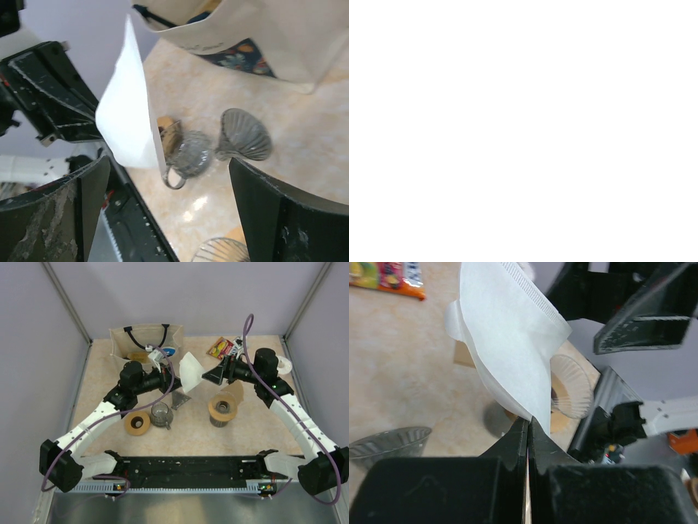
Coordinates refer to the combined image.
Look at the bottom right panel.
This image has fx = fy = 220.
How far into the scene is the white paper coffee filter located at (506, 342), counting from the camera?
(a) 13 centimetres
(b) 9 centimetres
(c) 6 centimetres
a
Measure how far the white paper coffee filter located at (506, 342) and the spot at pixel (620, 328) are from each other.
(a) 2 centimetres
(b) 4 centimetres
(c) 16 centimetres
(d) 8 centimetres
d
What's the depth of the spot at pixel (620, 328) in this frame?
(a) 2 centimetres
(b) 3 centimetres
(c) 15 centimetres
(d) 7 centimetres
c
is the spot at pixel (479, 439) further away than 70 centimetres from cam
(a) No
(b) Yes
a
